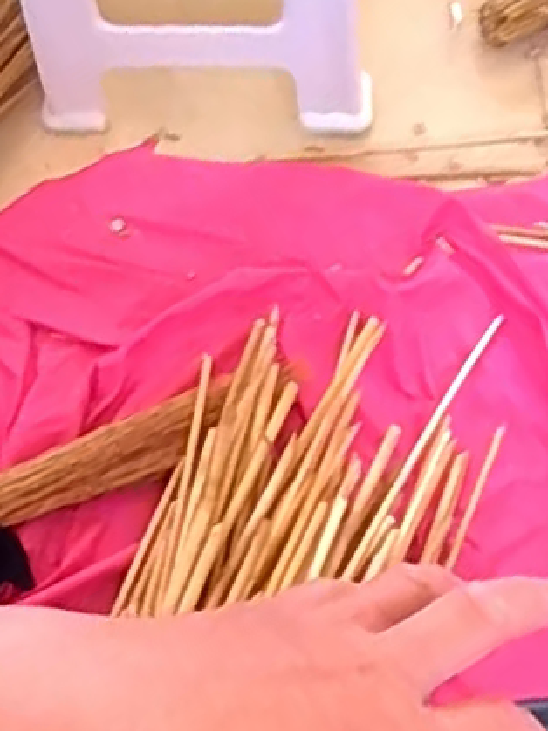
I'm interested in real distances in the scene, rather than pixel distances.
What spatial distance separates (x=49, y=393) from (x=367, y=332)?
0.895ft

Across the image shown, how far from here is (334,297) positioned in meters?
0.817

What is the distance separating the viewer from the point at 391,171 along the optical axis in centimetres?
89.6

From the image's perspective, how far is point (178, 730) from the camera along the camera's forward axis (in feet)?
0.774

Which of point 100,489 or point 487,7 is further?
point 487,7

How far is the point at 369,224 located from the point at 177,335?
0.196 meters

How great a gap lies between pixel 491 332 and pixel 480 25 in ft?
1.110

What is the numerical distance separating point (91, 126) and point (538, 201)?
1.412 ft

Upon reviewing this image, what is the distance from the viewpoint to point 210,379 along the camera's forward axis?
77.5 centimetres

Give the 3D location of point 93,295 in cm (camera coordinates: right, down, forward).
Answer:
(-15.9, -6.3, 85.8)

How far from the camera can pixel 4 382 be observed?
2.700 ft

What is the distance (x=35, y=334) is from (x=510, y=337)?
39.9cm

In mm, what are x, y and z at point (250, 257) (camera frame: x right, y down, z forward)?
(-21, -97, 858)

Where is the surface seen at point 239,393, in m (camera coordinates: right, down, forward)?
(-0.026, 0.020, 0.762)

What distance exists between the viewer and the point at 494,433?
781mm

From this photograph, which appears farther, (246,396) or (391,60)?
(391,60)

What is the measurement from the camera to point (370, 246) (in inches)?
33.52

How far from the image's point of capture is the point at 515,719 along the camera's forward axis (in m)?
0.286

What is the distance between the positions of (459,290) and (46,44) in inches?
17.23

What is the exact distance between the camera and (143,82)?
0.893 metres

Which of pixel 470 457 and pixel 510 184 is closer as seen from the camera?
pixel 470 457
